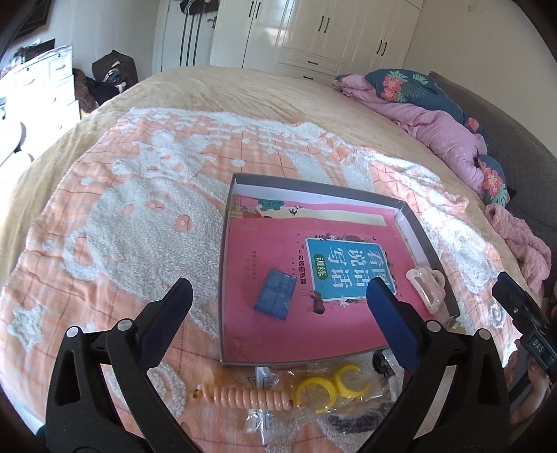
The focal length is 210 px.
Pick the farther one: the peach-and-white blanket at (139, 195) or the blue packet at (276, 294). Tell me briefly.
The peach-and-white blanket is deeper.
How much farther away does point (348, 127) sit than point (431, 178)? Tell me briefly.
About 12.1 cm.
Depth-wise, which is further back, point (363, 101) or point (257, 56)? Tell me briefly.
Point (257, 56) is further away.
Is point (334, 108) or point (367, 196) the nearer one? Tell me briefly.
It looks like point (367, 196) is nearer.
